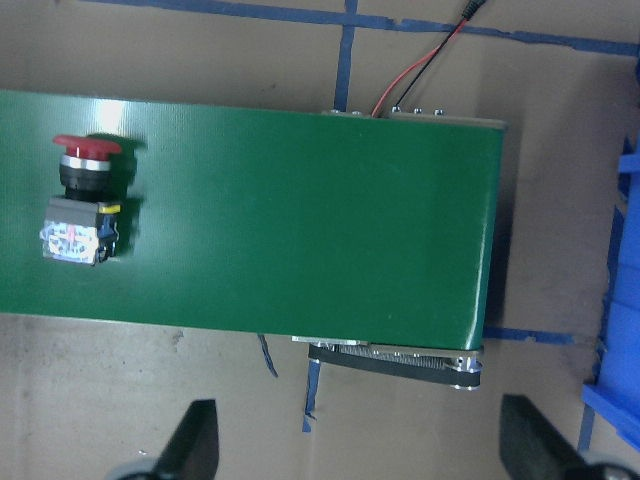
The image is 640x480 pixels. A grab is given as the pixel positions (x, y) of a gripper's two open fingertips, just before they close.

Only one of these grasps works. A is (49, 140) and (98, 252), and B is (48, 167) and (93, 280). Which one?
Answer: B

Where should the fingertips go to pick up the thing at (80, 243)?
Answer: [[23, 202], [150, 209]]

